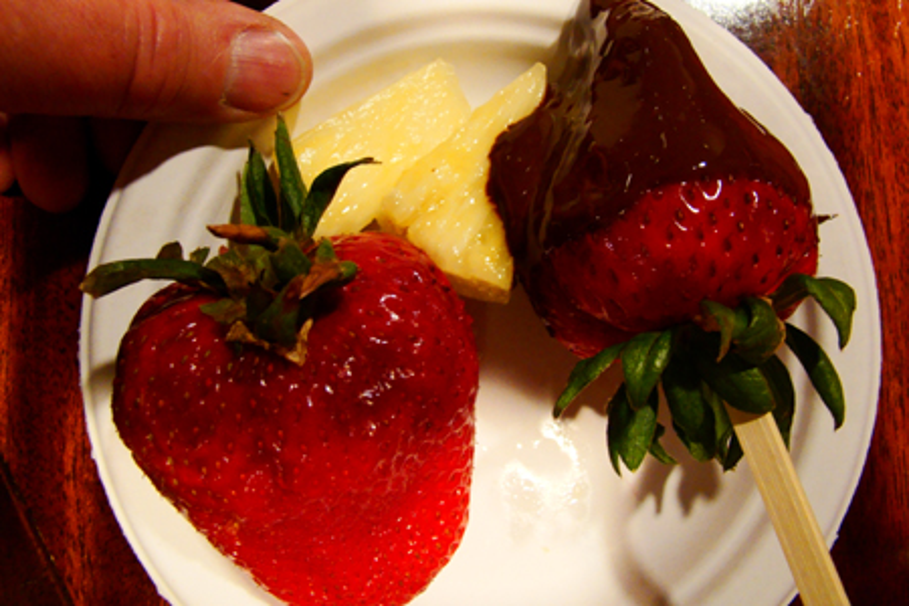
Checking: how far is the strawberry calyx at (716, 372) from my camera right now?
128 mm
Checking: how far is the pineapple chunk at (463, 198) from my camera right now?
157 mm
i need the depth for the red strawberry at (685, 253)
127 mm
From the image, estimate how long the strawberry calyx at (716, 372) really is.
54 mm
